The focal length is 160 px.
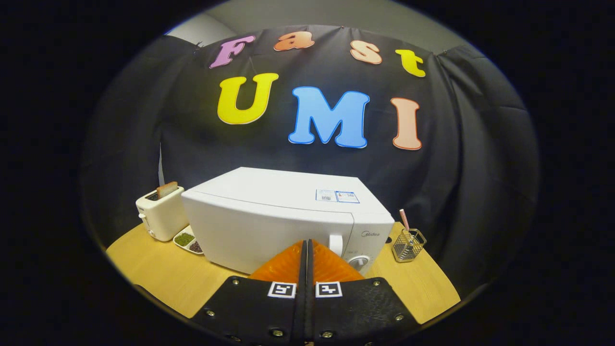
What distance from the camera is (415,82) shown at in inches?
22.07

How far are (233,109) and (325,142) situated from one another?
0.507 m

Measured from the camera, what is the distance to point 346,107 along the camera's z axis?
62.4 cm

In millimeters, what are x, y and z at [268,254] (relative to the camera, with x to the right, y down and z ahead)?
(-78, 157, 246)

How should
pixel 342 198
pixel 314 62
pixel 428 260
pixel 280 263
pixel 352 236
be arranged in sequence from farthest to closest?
pixel 314 62 → pixel 428 260 → pixel 342 198 → pixel 352 236 → pixel 280 263

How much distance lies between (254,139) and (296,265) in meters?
0.697

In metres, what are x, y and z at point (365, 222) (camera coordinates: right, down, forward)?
(0.082, 0.075, 0.220)

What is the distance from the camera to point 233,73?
60.6 centimetres

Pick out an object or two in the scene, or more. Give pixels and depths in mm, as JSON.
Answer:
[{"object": "striped straw", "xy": [404, 219], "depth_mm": 393}, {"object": "microwave", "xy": [283, 216], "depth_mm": 219}]

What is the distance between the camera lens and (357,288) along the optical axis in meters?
0.061

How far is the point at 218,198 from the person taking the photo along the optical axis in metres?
0.238

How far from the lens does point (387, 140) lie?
640mm

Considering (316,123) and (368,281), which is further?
(316,123)

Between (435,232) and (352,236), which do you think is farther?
(435,232)

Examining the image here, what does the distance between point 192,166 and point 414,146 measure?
1.177m

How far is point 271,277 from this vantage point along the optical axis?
8.0 centimetres

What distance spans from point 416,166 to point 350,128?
38.5 cm

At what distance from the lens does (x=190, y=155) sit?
69.1 cm
